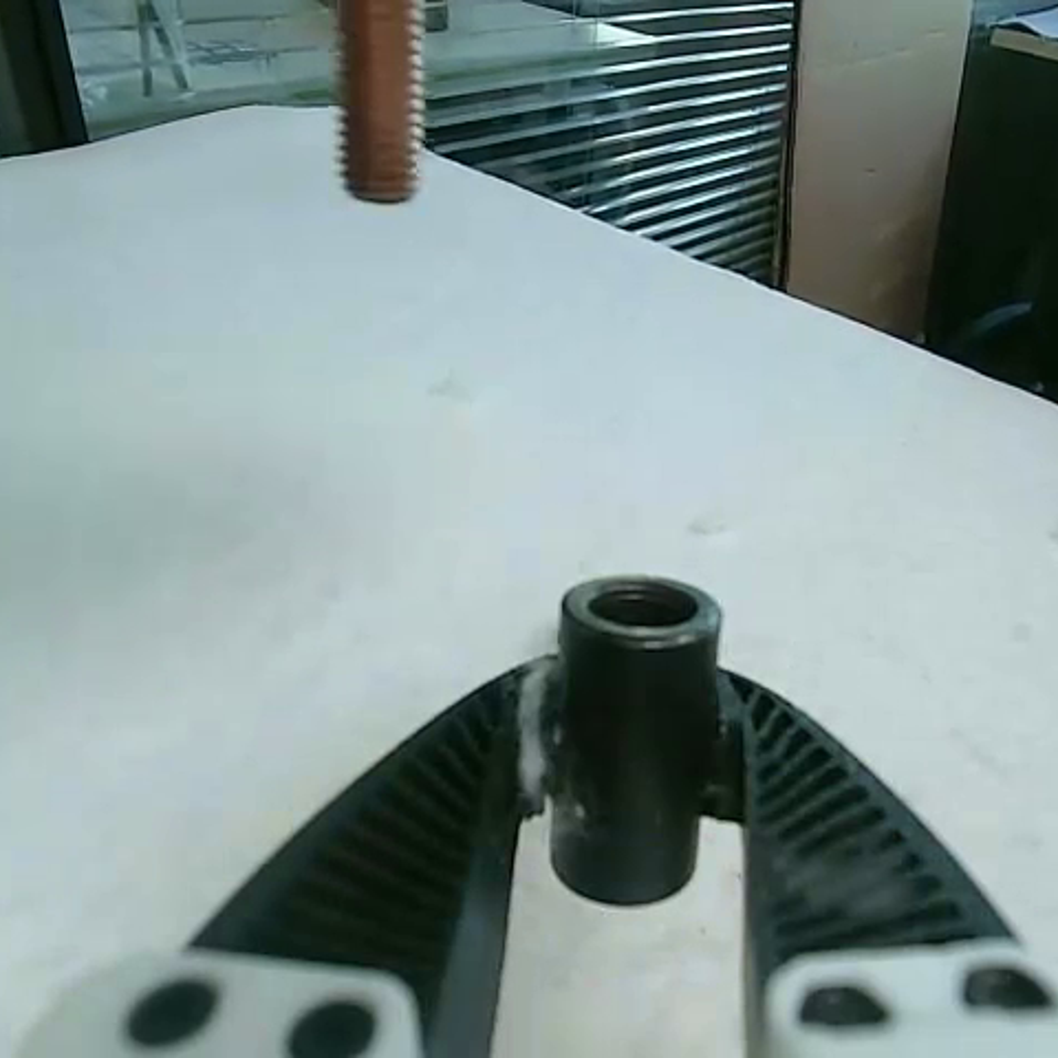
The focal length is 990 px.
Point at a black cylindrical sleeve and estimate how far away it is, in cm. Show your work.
Pixel: (640, 735)
Opposite edges: (629, 903), (643, 577)
Size in the image = sqrt((643 - 629)^2 + (903 - 577)^2) = 326 px
Actual size ≈ 4.2 cm
Depth = focal length * actual size / size in the image = 990 * 4.2 / 326 = 12.8 cm
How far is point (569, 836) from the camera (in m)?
0.127
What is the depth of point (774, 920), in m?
0.087
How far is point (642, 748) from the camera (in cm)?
12.1
